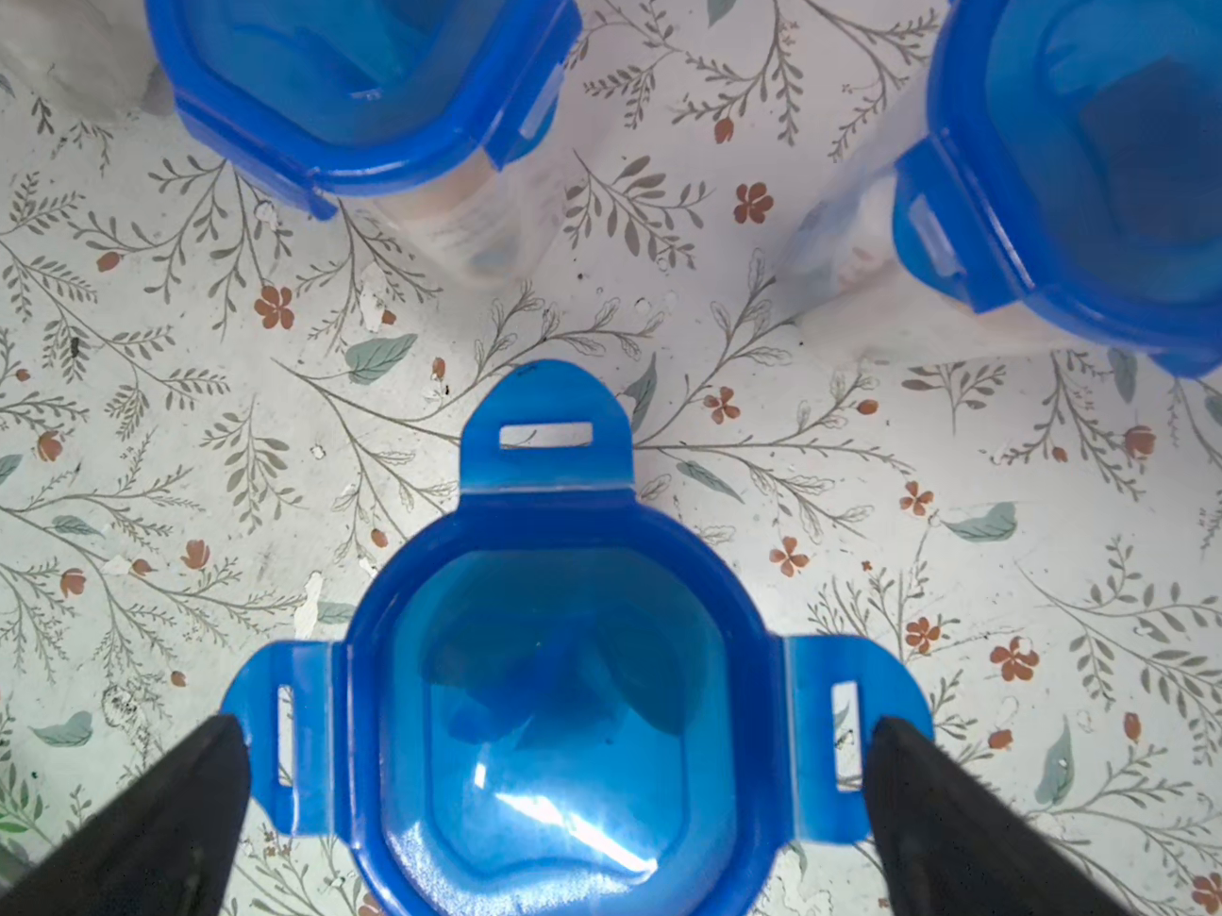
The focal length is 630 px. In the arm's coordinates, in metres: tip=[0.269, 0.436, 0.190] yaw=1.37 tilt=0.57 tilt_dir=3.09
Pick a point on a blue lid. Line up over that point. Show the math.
Blue lid: at (568, 732)
Spot straight below the gripper: (573, 706)
Offset right in the picture ≈ -0.001 m
Offset up in the picture ≈ -0.004 m
Picture right, in the arm's axes = (cos(yaw), sin(yaw)) = (cos(1.37), sin(1.37)) = (0.199, 0.980)
Picture up, in the arm's axes = (-sin(yaw), cos(yaw)) = (-0.980, 0.199)
Move = offset right · picture right + offset up · picture up = -0.001 · (0.199, 0.980) + (-0.004) · (-0.980, 0.199) = (0.004, -0.002) m
Target = tip + move = (0.269, 0.436) + (0.004, -0.002) = (0.273, 0.434) m
Distance to move = √(0.004² + (-0.002)²) = 0.004 m
Lined up to begin with (within 0.02 m)? 0.004 < 0.02, so yes
